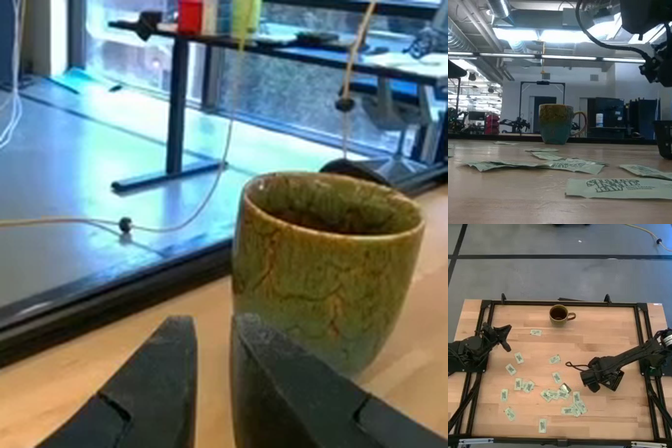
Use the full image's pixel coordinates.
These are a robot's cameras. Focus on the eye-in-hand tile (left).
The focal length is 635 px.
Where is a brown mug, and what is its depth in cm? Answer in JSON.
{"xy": [327, 266], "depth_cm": 31.8}
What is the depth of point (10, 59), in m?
4.87
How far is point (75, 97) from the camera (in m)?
5.21
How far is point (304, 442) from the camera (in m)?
0.07
